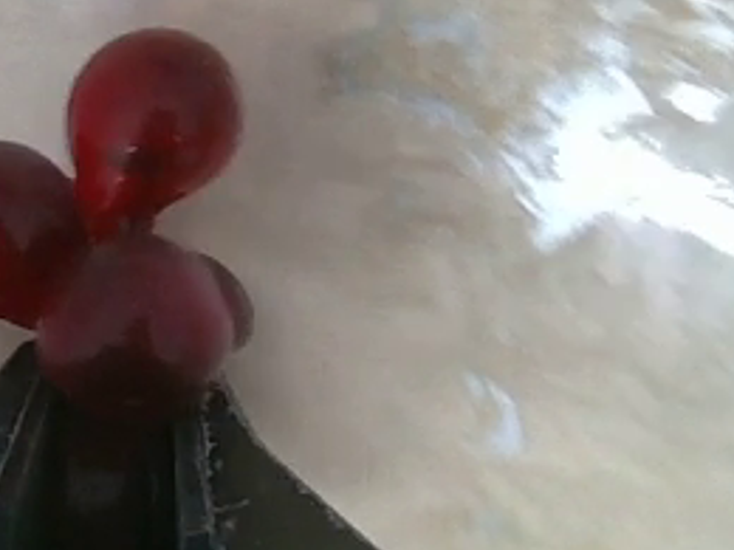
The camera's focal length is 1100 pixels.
> Range to the spot at <204, 294>? Round it. Tell me briefly.
From the viewpoint of this photo, the spot at <204, 294> is 12 cm away.
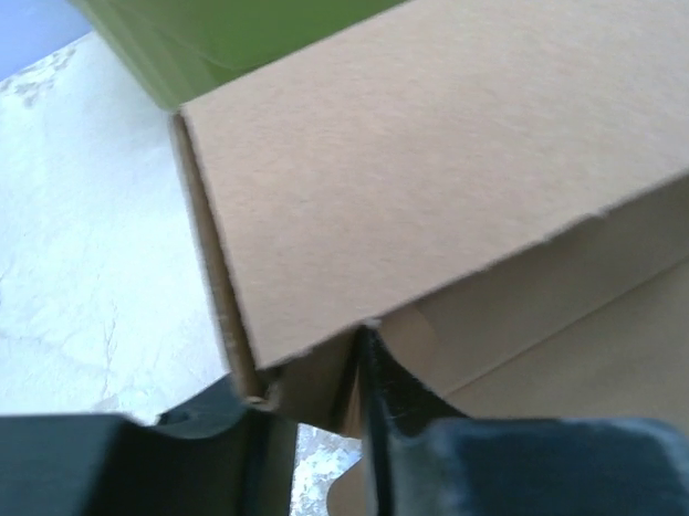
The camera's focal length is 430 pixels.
> Range to the spot at <14, 266>? Round it. Tell me briefly.
From the viewpoint of this photo, the spot at <14, 266> is 31 cm away.
